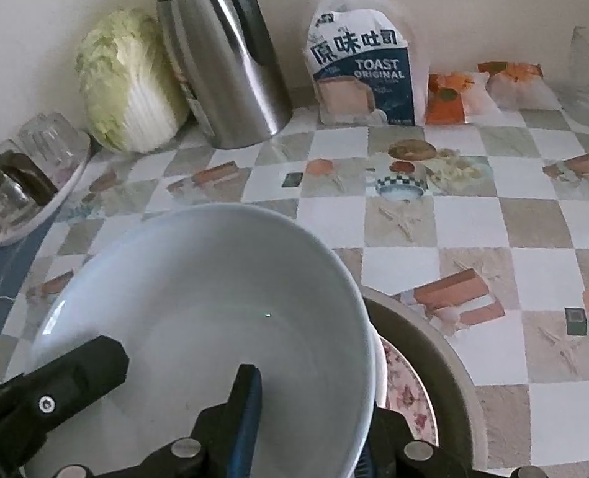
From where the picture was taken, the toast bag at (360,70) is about 39 centimeters away.
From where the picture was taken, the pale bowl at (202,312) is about 14 centimeters away.
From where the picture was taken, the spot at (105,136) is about 48 centimeters away.
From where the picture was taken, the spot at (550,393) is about 22 centimeters away.
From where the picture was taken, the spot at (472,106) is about 40 centimeters away.
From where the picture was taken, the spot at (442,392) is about 20 centimeters away.
